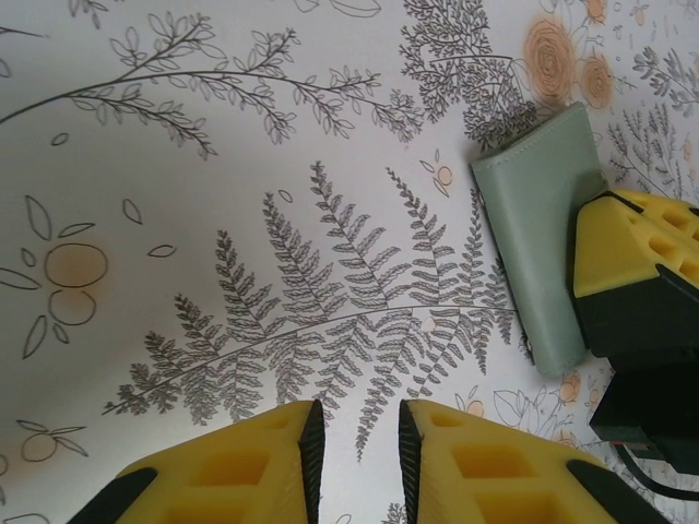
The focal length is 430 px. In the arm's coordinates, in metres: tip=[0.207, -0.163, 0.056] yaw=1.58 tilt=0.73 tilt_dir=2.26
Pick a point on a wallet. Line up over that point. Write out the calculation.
Wallet: at (535, 180)
Spot straight below the gripper: (278, 373)
Gap right in the image ≈ 0.107 m
Gap up in the image ≈ 0.065 m
Image right, in the arm's axes = (cos(yaw), sin(yaw)) = (cos(1.58), sin(1.58)) = (-0.009, 1.000)
Image up, in the arm's axes = (-sin(yaw), cos(yaw)) = (-1.000, -0.009)
Move = gap right × image right + gap up × image up = 0.107 × (-0.009, 1.000) + 0.065 × (-1.000, -0.009) = (-0.066, 0.106) m
New position = tip + move = (0.207, -0.163) + (-0.066, 0.106) = (0.141, -0.057) m
Length of the move = √((-0.066)² + 0.106²) = 0.125 m
Lined up already (within 0.02 m)? 0.125 ≥ 0.02, so no
